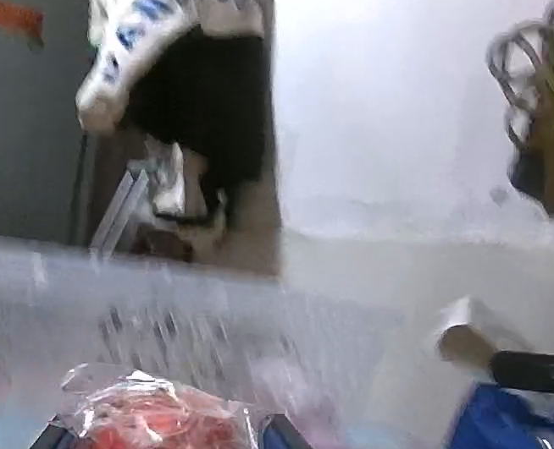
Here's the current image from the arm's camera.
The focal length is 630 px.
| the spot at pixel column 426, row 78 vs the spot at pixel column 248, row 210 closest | spot at pixel column 426, row 78 |
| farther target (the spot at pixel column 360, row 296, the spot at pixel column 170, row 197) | spot at pixel column 170, row 197 |
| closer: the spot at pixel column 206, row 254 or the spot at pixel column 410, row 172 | spot at pixel column 410, row 172 |
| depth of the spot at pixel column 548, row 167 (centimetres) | 70 |
